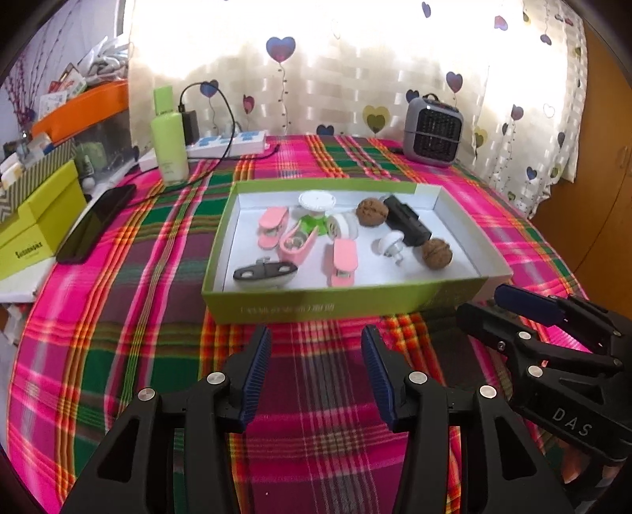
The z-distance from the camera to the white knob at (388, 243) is 19.6 centimeters.
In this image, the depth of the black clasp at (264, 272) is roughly 16.3 centimeters.
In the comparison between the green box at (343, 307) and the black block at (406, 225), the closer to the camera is the green box.
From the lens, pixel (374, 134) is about 53.4 centimeters away.
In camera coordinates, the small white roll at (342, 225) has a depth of 20.1 centimeters.
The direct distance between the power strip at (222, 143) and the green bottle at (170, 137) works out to 12.4 centimeters.
